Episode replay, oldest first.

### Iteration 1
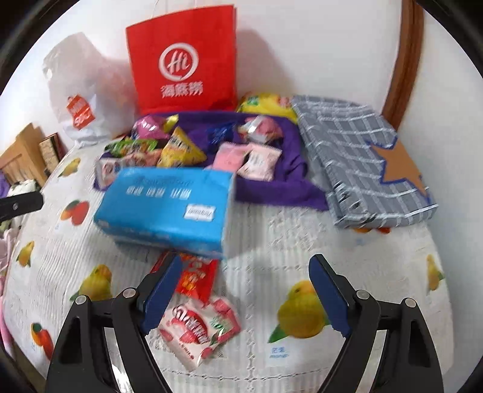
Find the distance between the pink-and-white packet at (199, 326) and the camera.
~13.2 centimetres.
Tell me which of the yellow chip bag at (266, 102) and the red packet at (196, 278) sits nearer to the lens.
The red packet.

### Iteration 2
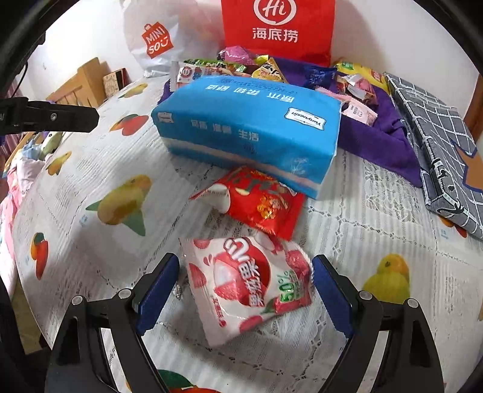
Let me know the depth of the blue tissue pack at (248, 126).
~11.2 centimetres.
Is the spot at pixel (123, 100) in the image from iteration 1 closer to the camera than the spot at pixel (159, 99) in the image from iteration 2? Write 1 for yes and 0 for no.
0
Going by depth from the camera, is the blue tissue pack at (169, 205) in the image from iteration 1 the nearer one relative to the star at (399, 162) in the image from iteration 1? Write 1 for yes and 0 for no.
1

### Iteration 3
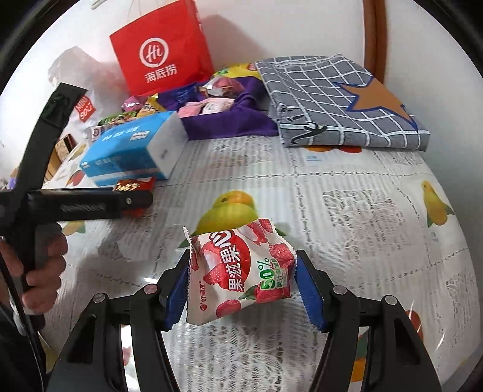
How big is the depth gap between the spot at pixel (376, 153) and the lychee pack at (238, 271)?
~9.8 centimetres.
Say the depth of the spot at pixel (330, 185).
~17.2 centimetres.
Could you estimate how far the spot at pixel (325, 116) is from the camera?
~20.1 centimetres.
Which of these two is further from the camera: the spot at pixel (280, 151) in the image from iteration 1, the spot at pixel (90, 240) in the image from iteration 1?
The spot at pixel (280, 151) in the image from iteration 1.
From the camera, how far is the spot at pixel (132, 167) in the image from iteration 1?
~20.3 centimetres.
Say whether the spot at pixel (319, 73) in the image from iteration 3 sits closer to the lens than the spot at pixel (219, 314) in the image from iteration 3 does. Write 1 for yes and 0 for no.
0
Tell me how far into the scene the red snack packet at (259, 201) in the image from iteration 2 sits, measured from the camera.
~11.3 centimetres.
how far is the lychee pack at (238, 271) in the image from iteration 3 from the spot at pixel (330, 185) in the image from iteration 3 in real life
~13.0 centimetres.
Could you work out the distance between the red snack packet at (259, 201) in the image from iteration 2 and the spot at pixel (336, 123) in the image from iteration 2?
~7.7 centimetres.
